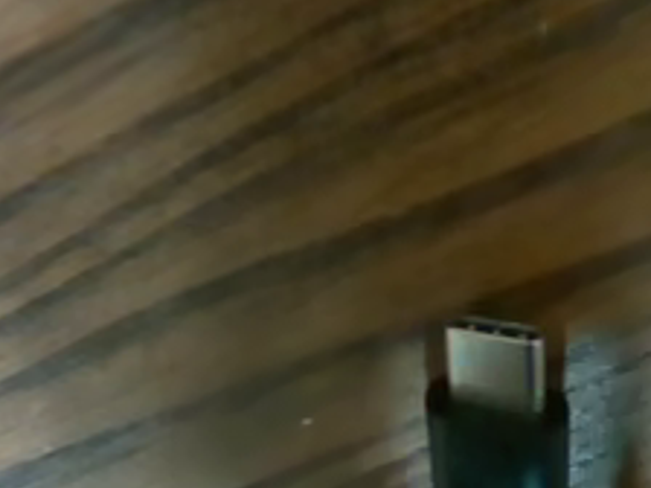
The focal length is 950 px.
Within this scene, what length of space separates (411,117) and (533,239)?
0.014 meters

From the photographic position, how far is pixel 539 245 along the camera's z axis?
7.4cm

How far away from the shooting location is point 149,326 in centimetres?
8.6

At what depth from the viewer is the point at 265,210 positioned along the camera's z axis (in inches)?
3.08

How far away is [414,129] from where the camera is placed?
72 millimetres

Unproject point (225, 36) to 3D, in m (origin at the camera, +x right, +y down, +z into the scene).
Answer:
(-0.007, -0.015, 0.072)

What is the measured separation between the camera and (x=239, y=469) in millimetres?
92

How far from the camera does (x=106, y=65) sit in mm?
75

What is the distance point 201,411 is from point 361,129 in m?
0.032

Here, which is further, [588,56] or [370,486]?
[370,486]

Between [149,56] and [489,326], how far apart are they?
3.3 centimetres

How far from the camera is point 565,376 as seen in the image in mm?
80

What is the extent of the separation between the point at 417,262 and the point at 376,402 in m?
0.015

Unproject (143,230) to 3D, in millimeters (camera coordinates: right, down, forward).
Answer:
(-14, -1, 81)

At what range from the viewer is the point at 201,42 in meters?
0.073

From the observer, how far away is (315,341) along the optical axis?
3.27 inches

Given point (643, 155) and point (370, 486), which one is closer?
point (643, 155)

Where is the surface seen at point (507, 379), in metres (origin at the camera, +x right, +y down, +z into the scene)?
(0.015, 0.011, 0.077)
